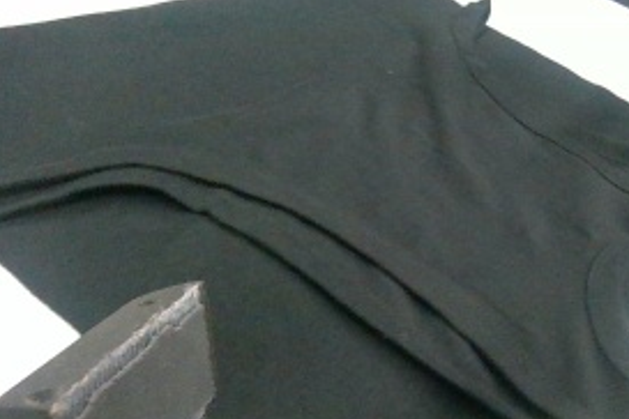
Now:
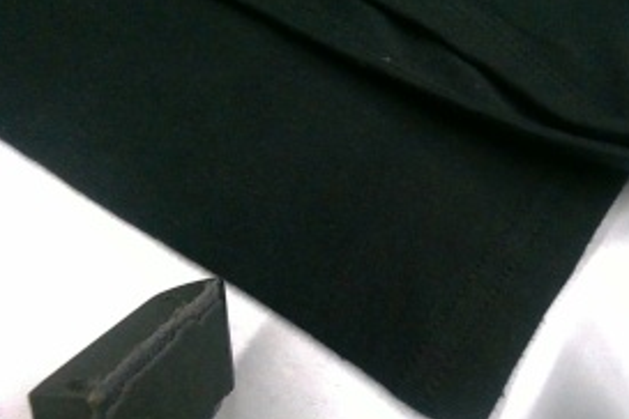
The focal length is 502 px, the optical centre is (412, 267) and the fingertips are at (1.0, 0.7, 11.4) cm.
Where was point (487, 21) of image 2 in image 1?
[479, 306]
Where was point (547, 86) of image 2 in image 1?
[518, 365]
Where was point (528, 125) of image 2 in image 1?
[500, 404]
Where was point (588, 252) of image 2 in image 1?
out of view
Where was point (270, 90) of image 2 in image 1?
[315, 346]
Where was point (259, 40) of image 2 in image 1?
[311, 302]
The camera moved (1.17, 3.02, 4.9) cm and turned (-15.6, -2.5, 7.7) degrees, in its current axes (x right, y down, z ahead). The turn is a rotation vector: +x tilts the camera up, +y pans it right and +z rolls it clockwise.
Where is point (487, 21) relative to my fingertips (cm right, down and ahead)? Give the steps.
In image 1: (479, 306)
Lens distortion: small
Corrected for the turn = (479, 306) rotated by (15.6, 2.5, -7.7) degrees = (498, 157)
Shift in y = 157 - 21 = 136 px
Pixels from centre = 157 - 267 = -110 px
Depth = (focal length × move down - pixels from centre × move ahead) / shift = (502 × 3.02 - (-110) × 4.9) / 136 = (1516.04 - (-539)) / 136 = 2055.04 / 136 = 15.1 cm
Right of the camera = (x - centre x) × depth / focal length = (487 - 412) × 15.1 / 502 = 2.3 cm
Down from the camera = (y - centre y) × depth / focal length = (21 - 267) × 15.1 / 502 = -7.4 cm
From the fingertips = (right, down, depth) - fingertips = (2.3, -7.4, 15.1) - (1.0, 0.7, 11.4) = (1.3, -8.1, 3.7) cm
Between the fingers? no
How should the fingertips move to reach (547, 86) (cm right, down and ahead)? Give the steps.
In image 1: (518, 365)
Lens distortion: small
Corrected for the turn = (518, 365) rotated by (15.6, 2.5, -7.7) degrees = (543, 211)
Shift in y = 211 - 86 = 125 px
Pixels from centre = 211 - 267 = -56 px
Depth = (focal length × move down - pixels from centre × move ahead) / shift = (502 × 3.02 - (-56) × 4.9) / 125 = (1516.04 - (-274.4)) / 125 = 1790.44 / 125 = 14.3 cm
Right of the camera = (x - centre x) × depth / focal length = (547 - 412) × 14.3 / 502 = 3.8 cm
Down from the camera = (y - centre y) × depth / focal length = (86 - 267) × 14.3 / 502 = -5.2 cm
From the fingertips = (right, down, depth) - fingertips = (3.8, -5.2, 14.3) - (1.0, 0.7, 11.4) = (2.8, -5.9, 2.9) cm
Between the fingers? no
